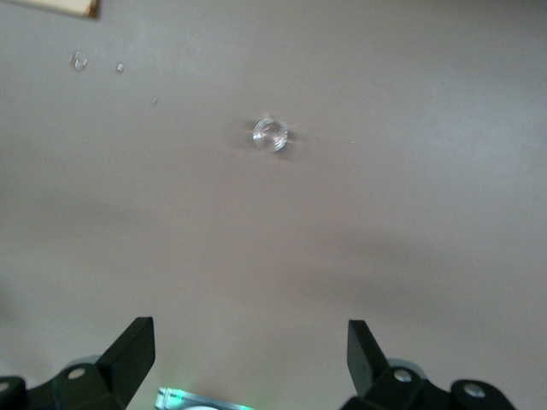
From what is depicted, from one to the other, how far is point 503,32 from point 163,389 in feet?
2.829

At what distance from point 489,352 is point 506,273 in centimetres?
16.3

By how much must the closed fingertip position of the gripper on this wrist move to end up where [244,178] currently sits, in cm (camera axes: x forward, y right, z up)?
(38.9, -4.2, 10.6)

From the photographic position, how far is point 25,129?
538 millimetres

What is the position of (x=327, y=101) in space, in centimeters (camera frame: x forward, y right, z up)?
(52.2, 8.3, 16.7)

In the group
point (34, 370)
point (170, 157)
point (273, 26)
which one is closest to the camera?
point (273, 26)

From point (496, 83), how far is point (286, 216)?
39.3 centimetres

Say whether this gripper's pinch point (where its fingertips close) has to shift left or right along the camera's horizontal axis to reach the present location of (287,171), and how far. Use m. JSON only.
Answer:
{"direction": "right", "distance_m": 0.031}

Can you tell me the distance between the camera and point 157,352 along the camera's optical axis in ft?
2.080

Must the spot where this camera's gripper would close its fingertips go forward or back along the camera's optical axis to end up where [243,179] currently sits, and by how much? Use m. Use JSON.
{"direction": "forward", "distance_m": 0.390}

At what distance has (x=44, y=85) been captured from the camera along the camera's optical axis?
0.522m

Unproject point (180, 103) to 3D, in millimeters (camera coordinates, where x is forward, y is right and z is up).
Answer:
(526, -151, 164)

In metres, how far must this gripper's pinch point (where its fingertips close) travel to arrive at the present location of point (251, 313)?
0.470

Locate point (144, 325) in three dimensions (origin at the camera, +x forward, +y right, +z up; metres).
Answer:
(0.143, -0.057, -0.052)

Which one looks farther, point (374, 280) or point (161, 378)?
point (161, 378)

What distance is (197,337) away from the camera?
62.5 cm

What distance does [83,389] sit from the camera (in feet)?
0.324

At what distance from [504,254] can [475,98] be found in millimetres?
278

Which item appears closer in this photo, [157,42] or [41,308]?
[157,42]

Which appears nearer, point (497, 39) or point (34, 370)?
point (497, 39)

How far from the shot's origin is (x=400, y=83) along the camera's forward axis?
51.5cm

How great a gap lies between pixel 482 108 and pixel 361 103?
0.639 feet

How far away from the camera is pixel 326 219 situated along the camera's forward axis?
56.8 centimetres

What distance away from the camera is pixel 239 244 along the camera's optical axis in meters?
0.580

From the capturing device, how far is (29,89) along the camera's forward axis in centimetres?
52.3

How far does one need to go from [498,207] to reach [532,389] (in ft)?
1.263

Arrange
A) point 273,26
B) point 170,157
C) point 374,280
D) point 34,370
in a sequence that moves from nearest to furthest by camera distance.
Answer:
1. point 273,26
2. point 170,157
3. point 374,280
4. point 34,370
